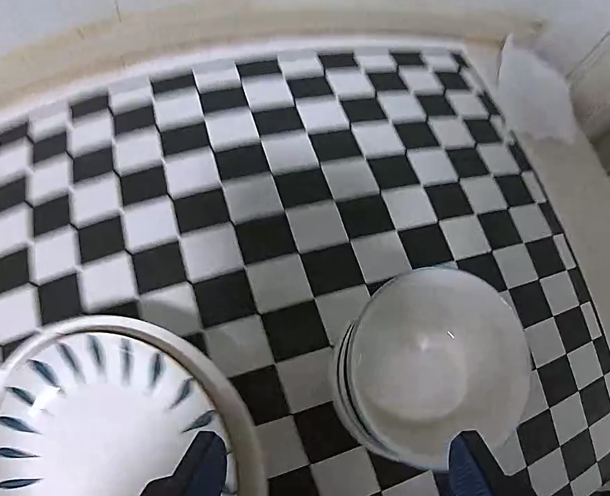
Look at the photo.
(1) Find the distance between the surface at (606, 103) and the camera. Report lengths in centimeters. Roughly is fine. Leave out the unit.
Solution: 44
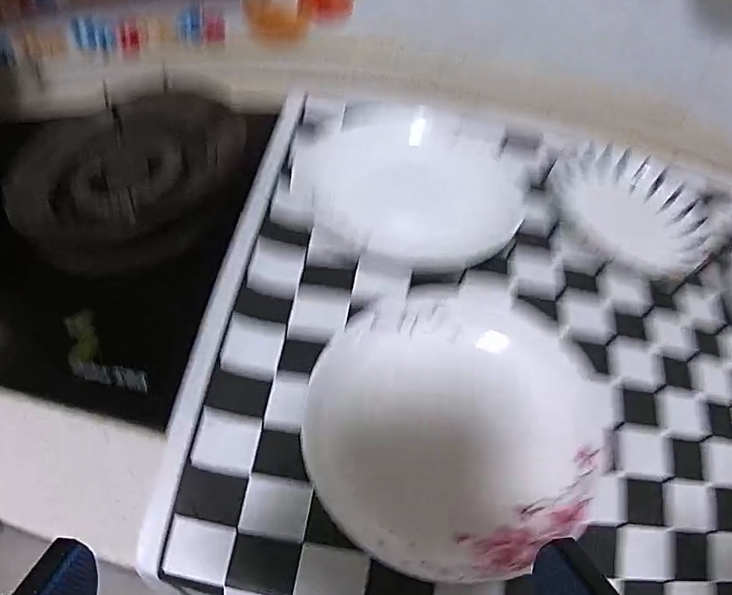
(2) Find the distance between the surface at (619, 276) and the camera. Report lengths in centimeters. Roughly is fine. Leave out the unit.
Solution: 38
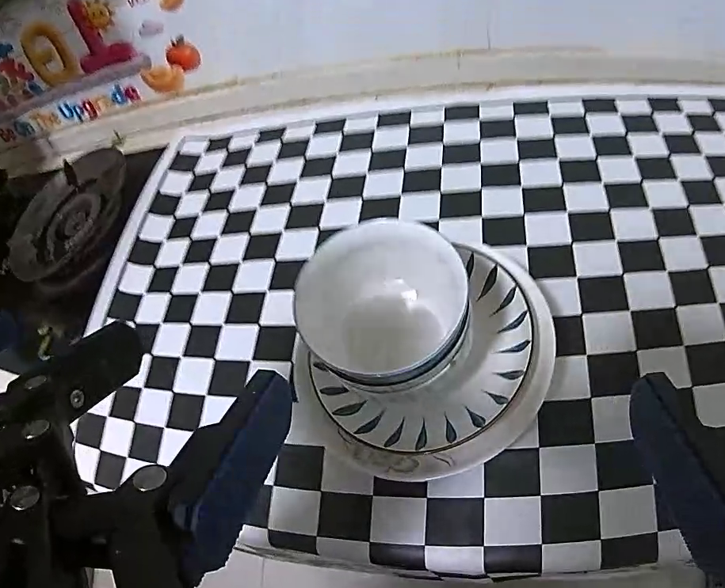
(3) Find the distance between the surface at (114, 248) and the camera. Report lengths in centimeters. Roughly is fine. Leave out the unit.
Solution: 59
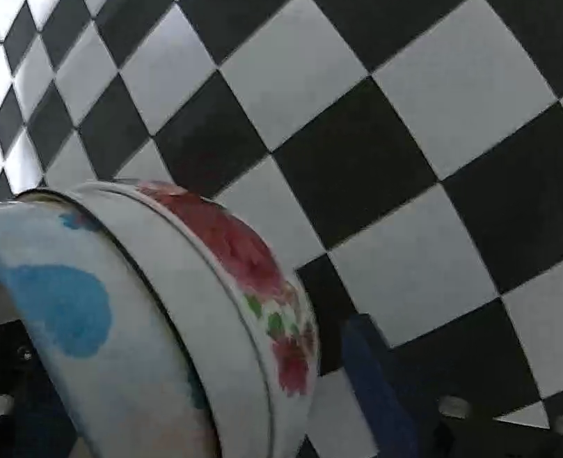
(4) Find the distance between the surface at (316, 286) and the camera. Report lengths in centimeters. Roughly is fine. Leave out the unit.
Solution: 14
